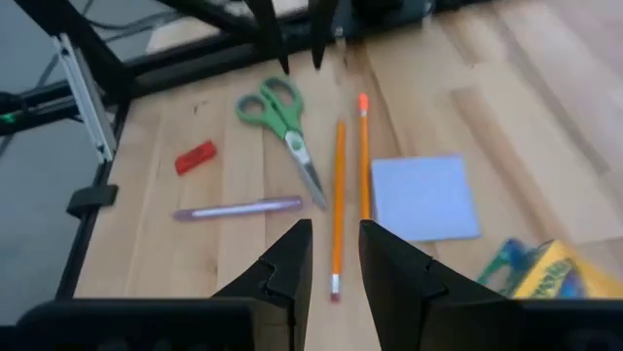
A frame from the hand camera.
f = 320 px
[request] Determine whether the gripper is lined up with the green-handled scissors at pixel (277, 117) to a tolerance of 3 centimetres. (yes/no)
[reply] No
[request] Is the red eraser at pixel (204, 151) less than 10 centimetres from the gripper's fingertips? (yes/no)
[reply] No
[request] The green-handled scissors at pixel (277, 117) — how far ahead of the fingertips along the approach axis?
[reply] Around 26.3 centimetres
[request] The orange pencil at pixel (341, 150): how far in front of the fingers, along the direction the hand points?
[reply] Around 21.2 centimetres
[request] If the gripper were to line up with the orange pencil at pixel (341, 150), would it shift left or right?
[reply] Right
